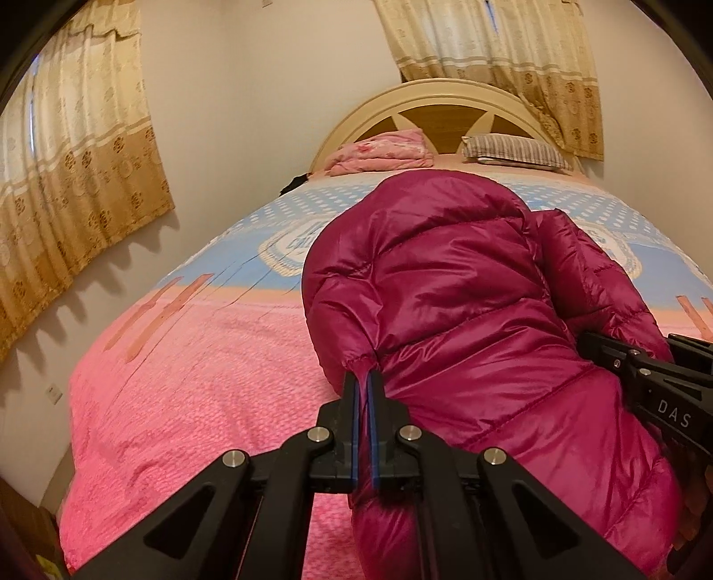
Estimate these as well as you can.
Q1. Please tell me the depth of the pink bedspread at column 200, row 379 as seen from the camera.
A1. 29.3 cm

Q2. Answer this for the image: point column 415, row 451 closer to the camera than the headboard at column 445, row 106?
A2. yep

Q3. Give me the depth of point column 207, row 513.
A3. 4.3 cm

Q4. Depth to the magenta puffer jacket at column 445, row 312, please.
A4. 14.6 cm

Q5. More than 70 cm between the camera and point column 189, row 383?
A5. nope

